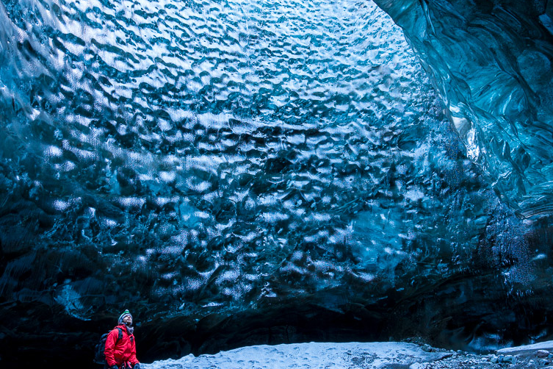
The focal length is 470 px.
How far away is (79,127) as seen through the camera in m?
5.30

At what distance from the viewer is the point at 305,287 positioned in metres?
6.26

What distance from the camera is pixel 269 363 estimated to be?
6251mm

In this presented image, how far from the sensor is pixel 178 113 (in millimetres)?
5995

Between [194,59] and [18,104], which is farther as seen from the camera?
[194,59]

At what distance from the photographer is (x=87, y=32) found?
5419 millimetres

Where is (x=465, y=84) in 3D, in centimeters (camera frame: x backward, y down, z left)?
(-360, -81, -153)

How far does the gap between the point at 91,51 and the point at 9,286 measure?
2.67 meters

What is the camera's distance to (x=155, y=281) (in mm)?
5834

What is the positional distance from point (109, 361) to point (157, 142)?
2380 mm

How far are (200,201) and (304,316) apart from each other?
88.0 inches

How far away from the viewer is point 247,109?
6323mm

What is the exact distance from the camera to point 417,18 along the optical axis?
3610mm

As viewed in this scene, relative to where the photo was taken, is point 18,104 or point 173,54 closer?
point 18,104

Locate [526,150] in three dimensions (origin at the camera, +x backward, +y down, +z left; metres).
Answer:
(-3.77, -0.29, -2.12)

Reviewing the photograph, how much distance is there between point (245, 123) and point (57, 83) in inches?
87.0

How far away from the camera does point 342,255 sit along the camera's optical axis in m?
6.26

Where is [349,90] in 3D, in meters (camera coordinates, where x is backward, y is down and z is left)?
(-6.43, -1.32, -1.04)

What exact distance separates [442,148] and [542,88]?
9.74 ft

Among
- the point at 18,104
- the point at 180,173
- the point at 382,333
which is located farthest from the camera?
the point at 382,333

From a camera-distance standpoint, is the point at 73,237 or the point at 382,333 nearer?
the point at 73,237

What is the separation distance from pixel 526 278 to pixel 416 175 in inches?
75.5

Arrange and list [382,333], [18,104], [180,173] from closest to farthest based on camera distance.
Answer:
[18,104], [180,173], [382,333]
